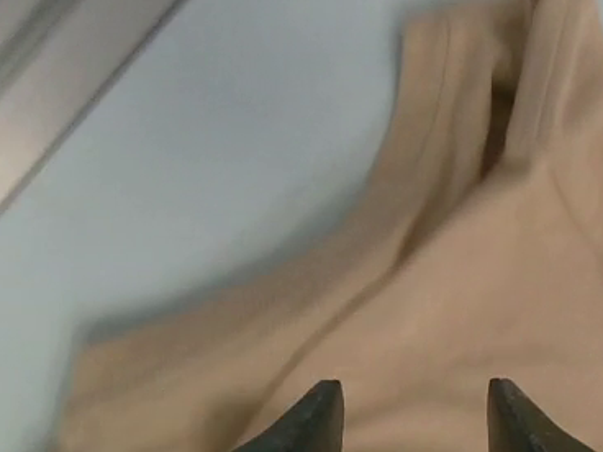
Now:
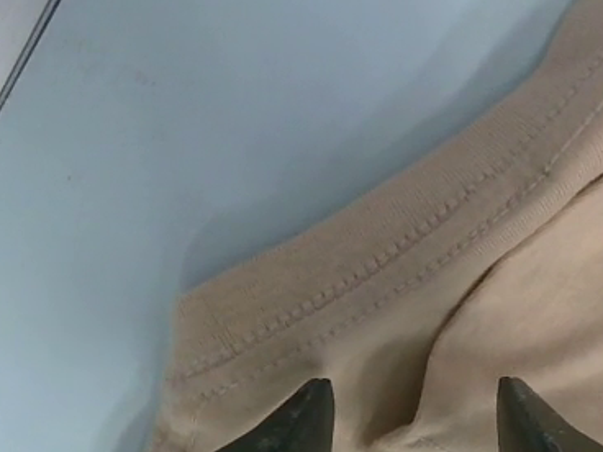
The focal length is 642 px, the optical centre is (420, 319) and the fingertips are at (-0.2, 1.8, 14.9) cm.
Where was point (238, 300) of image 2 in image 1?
[124, 357]
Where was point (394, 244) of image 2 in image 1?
[234, 328]
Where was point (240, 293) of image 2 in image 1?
[126, 352]
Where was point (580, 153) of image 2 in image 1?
[347, 276]
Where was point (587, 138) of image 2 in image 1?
[353, 272]
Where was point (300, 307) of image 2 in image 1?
[165, 366]
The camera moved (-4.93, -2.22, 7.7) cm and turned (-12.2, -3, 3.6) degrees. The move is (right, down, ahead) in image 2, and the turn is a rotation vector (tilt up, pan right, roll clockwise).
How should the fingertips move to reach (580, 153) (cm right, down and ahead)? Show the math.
Same point in image 1: (347, 276)
Lens distortion: small
With the camera's turn undone = (347, 276) rotated by (12.2, 3, -3.6) degrees = (372, 139)
Disparity in x = 372 - 580 = -208 px
Pixels from centre = 372 - 420 = -48 px
Depth = (focal length · move right - pixels from centre · move ahead) / disparity = (642 · (-4.93) - (-48) · 7.7) / (-208) = (-3165.06 - (-369.6)) / (-208) = -2795.46 / (-208) = 13.4 cm
Right of the camera = (x - centre x) · depth / focal length = (580 - 420) · 13.4 / 642 = 3.3 cm
Down from the camera = (y - centre y) · depth / focal length = (153 - 319) · 13.4 / 642 = -3.5 cm
Offset = (right, down, depth) - fingertips = (3.3, -3.5, 13.4) - (-0.2, 1.8, 14.9) = (3.5, -5.3, -1.5) cm
Between the fingers? no
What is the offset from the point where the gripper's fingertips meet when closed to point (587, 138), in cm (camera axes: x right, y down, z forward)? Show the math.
Same point in image 1: (353, 272)
Lens distortion: small
With the camera's turn undone = (353, 272) rotated by (12.2, 3, -3.6) degrees = (378, 134)
Disparity in x = 378 - 587 = -209 px
Pixels from centre = 378 - 420 = -42 px
Depth = (focal length · move right - pixels from centre · move ahead) / disparity = (642 · (-4.93) - (-42) · 7.7) / (-209) = (-3165.06 - (-323.4)) / (-209) = -2841.66 / (-209) = 13.6 cm
Right of the camera = (x - centre x) · depth / focal length = (587 - 420) · 13.6 / 642 = 3.5 cm
Down from the camera = (y - centre y) · depth / focal length = (138 - 319) · 13.6 / 642 = -3.8 cm
Offset = (right, down, depth) - fingertips = (3.5, -3.8, 13.6) - (-0.2, 1.8, 14.9) = (3.7, -5.6, -1.3) cm
Between the fingers? no
